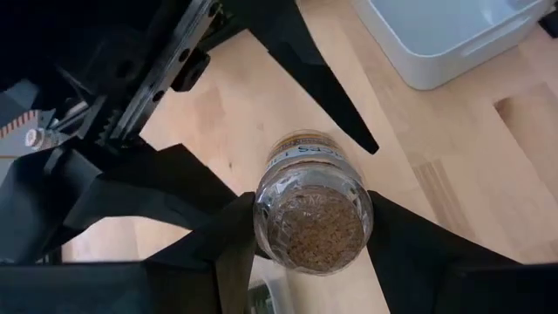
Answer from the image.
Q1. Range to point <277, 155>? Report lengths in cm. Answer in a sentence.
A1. It's roughly 10.5 centimeters from the lens.

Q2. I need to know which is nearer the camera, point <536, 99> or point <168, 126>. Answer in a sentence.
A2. It's point <536, 99>.

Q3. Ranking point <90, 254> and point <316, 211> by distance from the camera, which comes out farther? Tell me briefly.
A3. point <90, 254>

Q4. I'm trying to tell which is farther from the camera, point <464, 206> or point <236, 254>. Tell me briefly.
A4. Point <464, 206>, I'd say.

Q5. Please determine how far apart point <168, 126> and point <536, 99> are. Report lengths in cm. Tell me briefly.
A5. About 44.5 centimeters apart.

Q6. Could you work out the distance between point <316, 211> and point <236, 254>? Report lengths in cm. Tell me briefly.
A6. Looks like 2.5 centimeters.

